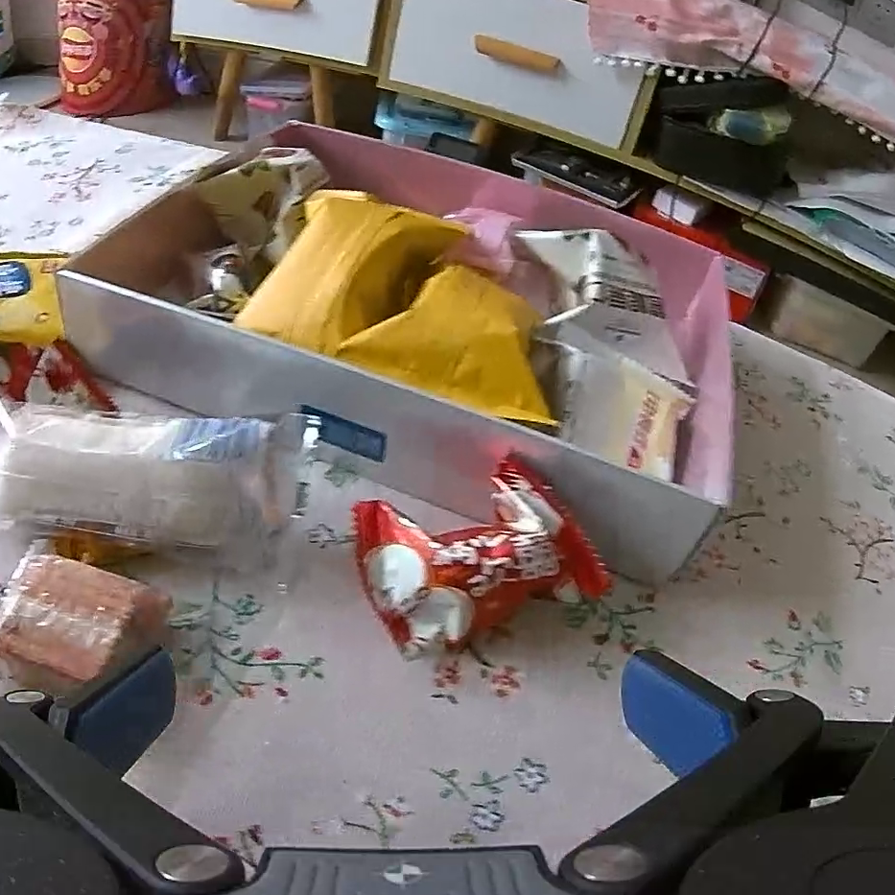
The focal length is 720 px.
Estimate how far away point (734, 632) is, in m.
0.238
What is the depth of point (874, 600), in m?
0.261
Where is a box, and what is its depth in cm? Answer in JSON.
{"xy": [392, 431], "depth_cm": 23.2}
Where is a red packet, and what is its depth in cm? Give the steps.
Pixel: (470, 563)
Edges: (364, 592), (567, 518)
Size in the image = √((567 − 364)² + (592 − 518)²) = 216 px
Actual size ≈ 6.6 cm
Distance from the camera = focal length × actual size / size in the image = 720 × 6.6 / 216 = 22.0 cm
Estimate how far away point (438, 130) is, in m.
1.030
